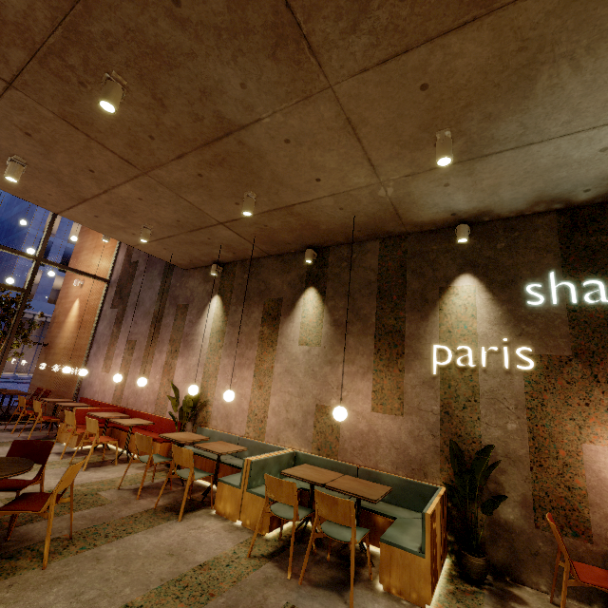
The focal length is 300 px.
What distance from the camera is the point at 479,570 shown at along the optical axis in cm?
332

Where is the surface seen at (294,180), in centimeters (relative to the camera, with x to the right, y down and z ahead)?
(-14, -170, 421)

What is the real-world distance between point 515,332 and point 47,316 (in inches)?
1503

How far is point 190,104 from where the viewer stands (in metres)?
3.19

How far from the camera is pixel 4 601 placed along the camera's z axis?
241 centimetres

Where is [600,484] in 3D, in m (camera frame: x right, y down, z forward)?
(3.24, 1.97, 3.32)

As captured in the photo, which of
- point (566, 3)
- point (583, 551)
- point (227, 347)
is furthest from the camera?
point (227, 347)

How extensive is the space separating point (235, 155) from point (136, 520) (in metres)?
4.84

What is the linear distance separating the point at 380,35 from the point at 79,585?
5261mm

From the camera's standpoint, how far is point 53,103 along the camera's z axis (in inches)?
132

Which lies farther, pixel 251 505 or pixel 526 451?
pixel 251 505

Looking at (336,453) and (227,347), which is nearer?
(336,453)

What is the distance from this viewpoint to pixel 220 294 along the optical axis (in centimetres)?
738

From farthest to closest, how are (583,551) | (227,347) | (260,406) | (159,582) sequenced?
1. (227,347)
2. (260,406)
3. (583,551)
4. (159,582)

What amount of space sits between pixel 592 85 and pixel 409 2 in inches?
69.5

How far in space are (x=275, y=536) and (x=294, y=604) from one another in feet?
4.03

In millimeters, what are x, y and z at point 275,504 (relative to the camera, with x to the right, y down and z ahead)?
(-340, 2441, 3693)

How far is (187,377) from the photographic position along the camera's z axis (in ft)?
23.6

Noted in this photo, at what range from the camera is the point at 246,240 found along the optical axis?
6.22 m

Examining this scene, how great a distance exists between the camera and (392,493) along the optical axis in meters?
4.24

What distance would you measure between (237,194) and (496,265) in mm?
3987

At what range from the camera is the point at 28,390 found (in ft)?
37.9

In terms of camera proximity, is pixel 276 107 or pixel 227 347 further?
pixel 227 347
